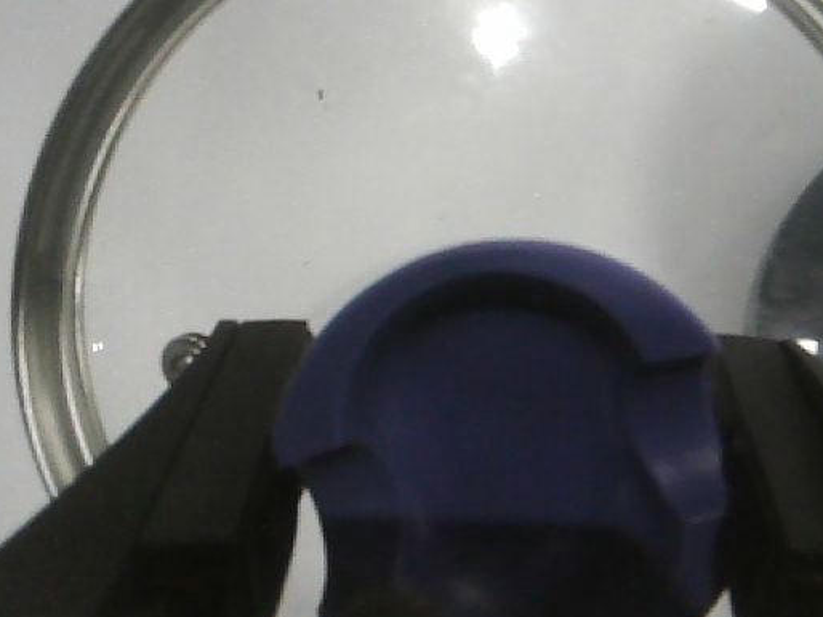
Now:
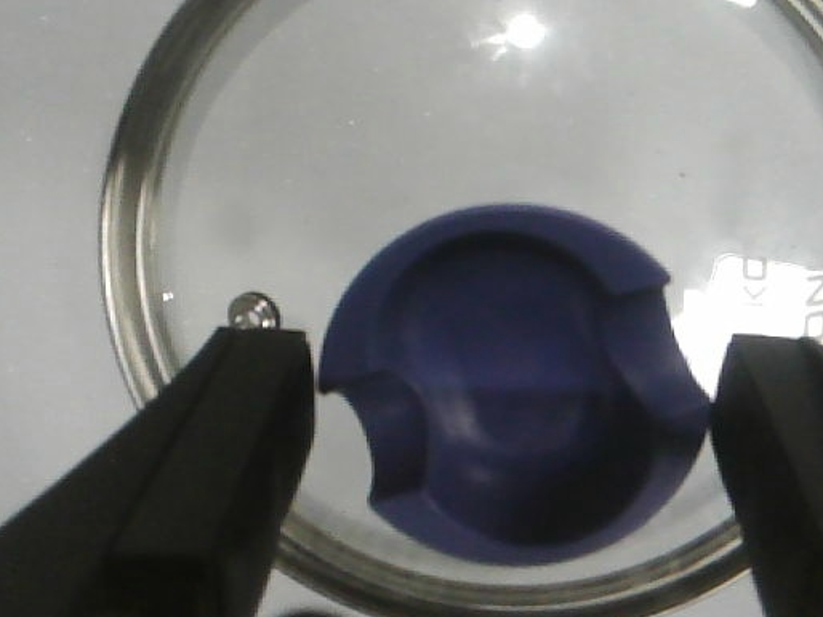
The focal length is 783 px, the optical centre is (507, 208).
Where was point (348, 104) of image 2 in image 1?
[218, 181]
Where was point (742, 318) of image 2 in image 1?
hidden
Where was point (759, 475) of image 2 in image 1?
on the gripper
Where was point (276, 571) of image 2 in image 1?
hidden
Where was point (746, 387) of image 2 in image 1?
on the gripper
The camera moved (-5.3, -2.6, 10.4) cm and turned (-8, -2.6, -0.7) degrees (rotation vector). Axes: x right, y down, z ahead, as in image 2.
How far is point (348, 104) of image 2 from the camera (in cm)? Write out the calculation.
In image 1: (218, 181)
Lens distortion: small
Corrected for the turn = (218, 181) rotated by (8, 2.6, 0.7) degrees = (255, 68)
Parallax in x = 255 - 348 = -93 px
Pixels from centre = 255 - 507 = -252 px
Depth = (focal length * move right - pixels from centre * move ahead) / parallax = (783 * (-5.3) - (-252) * 10.4) / (-93) = (-4149.9 - (-2620.8)) / (-93) = -1529.1 / (-93) = 16.4 cm
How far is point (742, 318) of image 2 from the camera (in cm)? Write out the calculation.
In image 1: hidden, so can't triangulate
Depth by eye: about 18.2 cm
